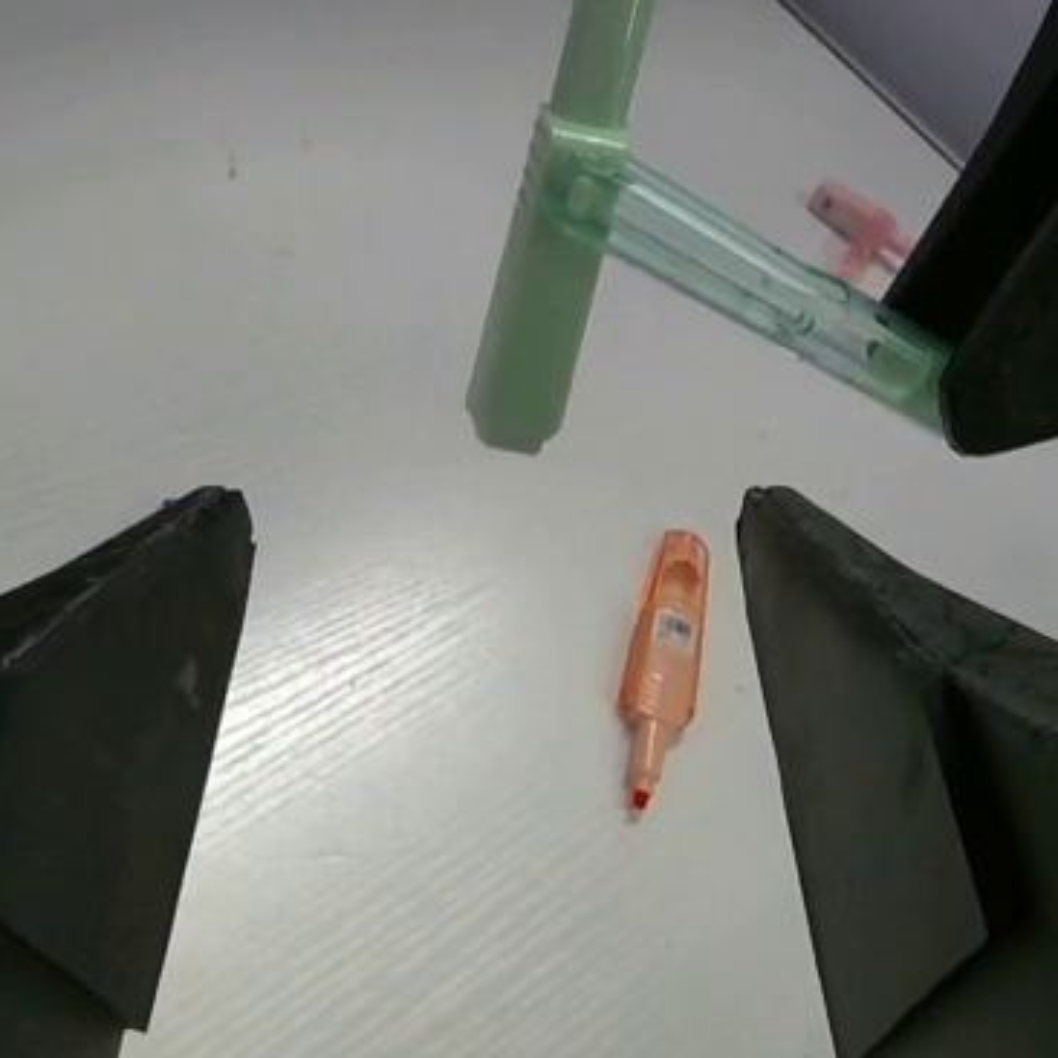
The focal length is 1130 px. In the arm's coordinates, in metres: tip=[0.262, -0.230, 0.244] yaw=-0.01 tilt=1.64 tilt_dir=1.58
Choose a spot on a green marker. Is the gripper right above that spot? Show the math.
Green marker: pixel (536, 313)
Where the gripper would land: (246, 992)
Gap right in the image ≈ 0.001 m
Gap up in the image ≈ 0.021 m
Image right, in the arm's axes = (cos(yaw), sin(yaw)) = (cos(-0.01), sin(-0.01)) = (1.000, -0.010)
Image up, in the arm's axes = (-sin(yaw), cos(yaw)) = (0.010, 1.000)
Move = gap right × image right + gap up × image up = 0.001 × (1.000, -0.010) + 0.021 × (0.010, 1.000) = (0.001, 0.021) m
New position = tip + move = (0.262, -0.230) + (0.001, 0.021) = (0.263, -0.209) m
Distance to move = √(0.001² + 0.021²) = 0.021 m
Lined up (within 0.02 m)? 0.021 ≥ 0.02, so no
